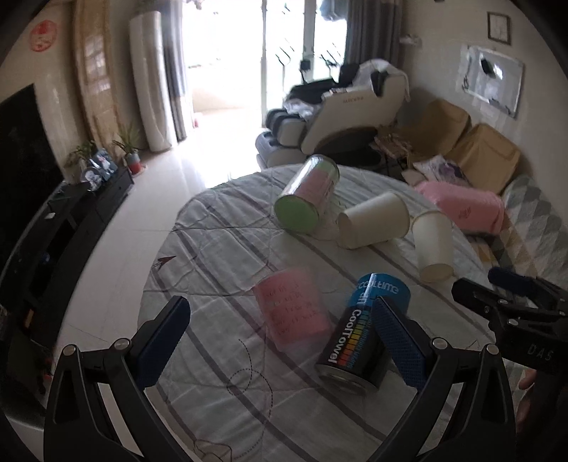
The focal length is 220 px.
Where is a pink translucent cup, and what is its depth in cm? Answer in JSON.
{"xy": [293, 313], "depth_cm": 17.9}
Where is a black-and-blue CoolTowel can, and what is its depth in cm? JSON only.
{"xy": [359, 338], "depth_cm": 15.6}
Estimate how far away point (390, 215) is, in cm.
26.3
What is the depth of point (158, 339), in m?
0.071
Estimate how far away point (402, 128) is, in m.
1.617
